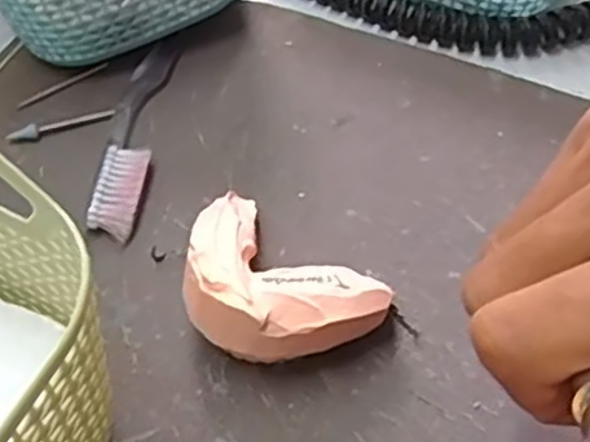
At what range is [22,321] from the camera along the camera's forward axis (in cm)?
23.1

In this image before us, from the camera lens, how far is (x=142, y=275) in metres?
0.276

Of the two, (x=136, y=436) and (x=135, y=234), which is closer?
(x=136, y=436)

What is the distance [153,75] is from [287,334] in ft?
0.472

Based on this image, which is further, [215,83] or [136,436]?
[215,83]

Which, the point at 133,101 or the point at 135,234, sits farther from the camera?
the point at 133,101

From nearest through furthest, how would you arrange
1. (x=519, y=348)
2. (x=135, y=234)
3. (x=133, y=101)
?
(x=519, y=348) < (x=135, y=234) < (x=133, y=101)

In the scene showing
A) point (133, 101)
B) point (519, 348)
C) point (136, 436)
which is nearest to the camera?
point (519, 348)

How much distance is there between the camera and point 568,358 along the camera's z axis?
6.41 inches

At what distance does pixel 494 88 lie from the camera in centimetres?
33.0

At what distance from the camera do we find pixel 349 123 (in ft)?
1.050

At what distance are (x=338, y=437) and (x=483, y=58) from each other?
18.2cm

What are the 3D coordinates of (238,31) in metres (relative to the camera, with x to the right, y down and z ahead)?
(-0.025, -0.085, 0.353)

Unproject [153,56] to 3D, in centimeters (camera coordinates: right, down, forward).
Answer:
(-6.0, -7.0, 33.3)

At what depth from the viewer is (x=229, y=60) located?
0.341m

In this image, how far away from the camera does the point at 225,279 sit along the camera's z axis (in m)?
0.238

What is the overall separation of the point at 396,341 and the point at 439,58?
13.6cm

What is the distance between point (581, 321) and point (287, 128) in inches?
6.99

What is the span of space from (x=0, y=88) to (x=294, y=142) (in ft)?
0.412

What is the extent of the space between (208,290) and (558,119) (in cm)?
16.4

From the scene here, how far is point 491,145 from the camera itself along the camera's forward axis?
0.313m

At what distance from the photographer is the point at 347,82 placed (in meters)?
0.333

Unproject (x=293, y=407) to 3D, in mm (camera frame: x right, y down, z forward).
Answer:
(-1, 57, 250)
